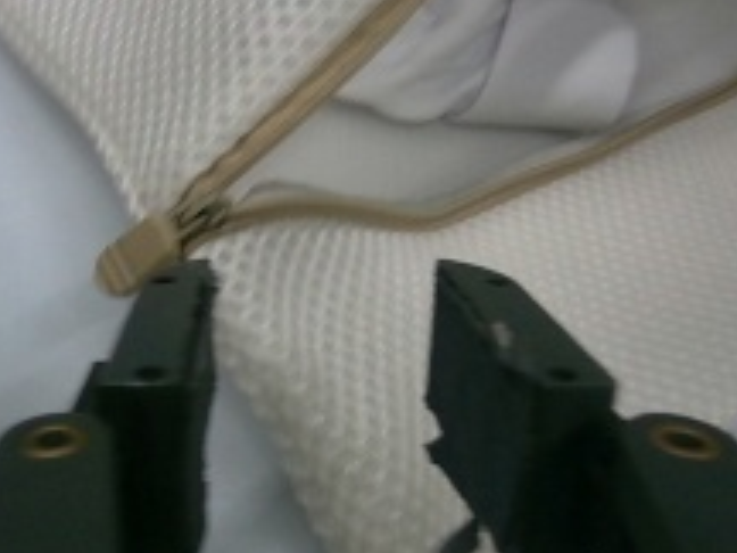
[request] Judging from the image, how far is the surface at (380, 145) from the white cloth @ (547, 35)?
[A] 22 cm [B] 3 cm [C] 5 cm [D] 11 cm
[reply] C
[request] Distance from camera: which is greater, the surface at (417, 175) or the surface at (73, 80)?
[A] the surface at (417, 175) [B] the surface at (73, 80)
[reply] A
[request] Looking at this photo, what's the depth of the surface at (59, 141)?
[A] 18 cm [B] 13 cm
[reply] A
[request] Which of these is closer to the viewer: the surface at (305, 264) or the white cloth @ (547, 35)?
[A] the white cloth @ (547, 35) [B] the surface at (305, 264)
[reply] B
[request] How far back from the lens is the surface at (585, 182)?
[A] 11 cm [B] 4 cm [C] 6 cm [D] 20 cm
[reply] D
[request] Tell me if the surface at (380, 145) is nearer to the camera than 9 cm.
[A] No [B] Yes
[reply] A
